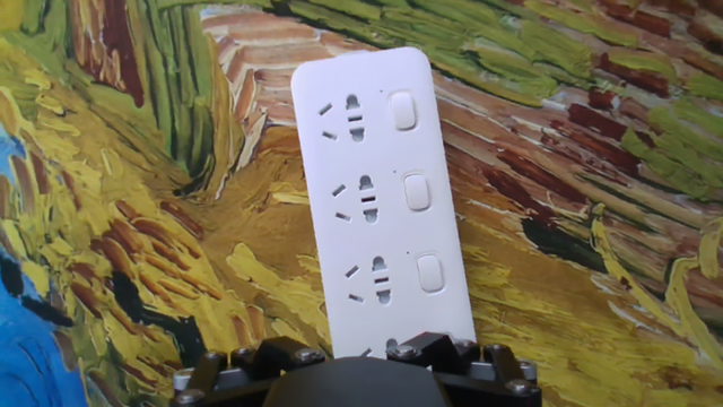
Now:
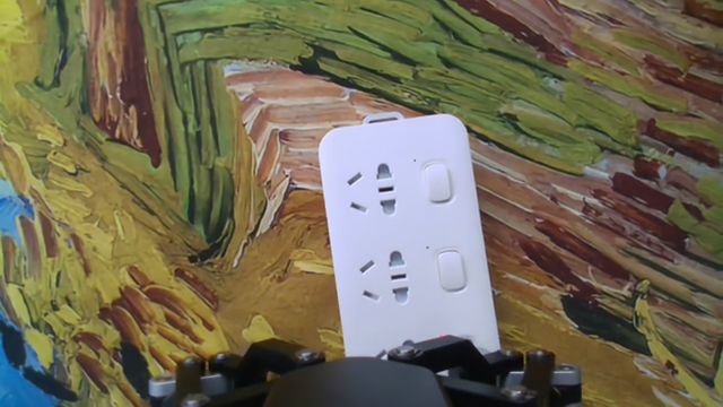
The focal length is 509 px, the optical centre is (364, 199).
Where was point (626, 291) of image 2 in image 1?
[582, 213]
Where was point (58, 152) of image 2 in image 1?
[45, 94]
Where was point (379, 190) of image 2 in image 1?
[348, 120]
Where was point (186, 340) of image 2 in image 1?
[174, 268]
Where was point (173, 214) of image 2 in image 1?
[157, 151]
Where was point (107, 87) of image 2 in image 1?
[90, 33]
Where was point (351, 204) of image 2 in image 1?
[323, 132]
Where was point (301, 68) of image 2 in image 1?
[273, 11]
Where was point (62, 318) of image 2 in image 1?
[56, 250]
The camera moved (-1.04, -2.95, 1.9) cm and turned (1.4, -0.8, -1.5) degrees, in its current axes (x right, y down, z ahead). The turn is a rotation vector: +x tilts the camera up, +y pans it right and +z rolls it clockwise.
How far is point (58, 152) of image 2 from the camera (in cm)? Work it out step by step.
Match in image 1: (45, 94)
Lens distortion: small
With the camera's turn undone = (45, 94) rotated by (-1.4, 0.8, 1.5) degrees = (59, 100)
Shift in y = 100 - 152 = -52 px
Pixels from centre = 100 - 199 = -99 px
Depth = (focal length * move down - pixels from centre * move ahead) / shift = (509 * (-2.95) - (-99) * 1.9) / (-52) = (-1501.55 - (-188.1)) / (-52) = -1313.45 / (-52) = 25.3 cm
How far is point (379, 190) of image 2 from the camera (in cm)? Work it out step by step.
Match in image 1: (348, 120)
Lens distortion: small
With the camera's turn undone = (348, 120) rotated by (-1.4, 0.8, 1.5) degrees = (357, 132)
Shift in y = 132 - 190 = -58 px
Pixels from centre = 132 - 199 = -67 px
Depth = (focal length * move down - pixels from centre * move ahead) / shift = (509 * (-2.95) - (-67) * 1.9) / (-58) = (-1501.55 - (-127.3)) / (-58) = -1374.25 / (-58) = 23.7 cm
